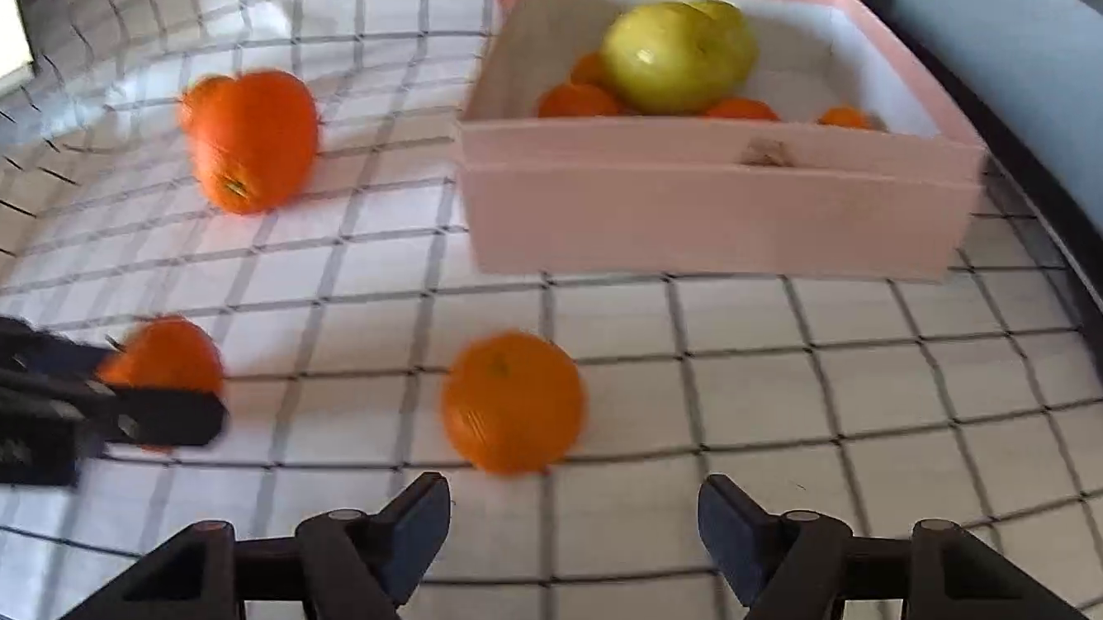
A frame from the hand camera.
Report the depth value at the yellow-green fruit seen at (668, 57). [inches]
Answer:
9.8in from the camera.
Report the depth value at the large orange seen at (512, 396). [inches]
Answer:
6.6in from the camera.
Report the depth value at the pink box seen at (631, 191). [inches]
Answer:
8.3in from the camera.
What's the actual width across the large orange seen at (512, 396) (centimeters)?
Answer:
Close to 4.1cm.
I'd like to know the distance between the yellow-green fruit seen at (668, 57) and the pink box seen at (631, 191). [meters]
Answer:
~0.085m
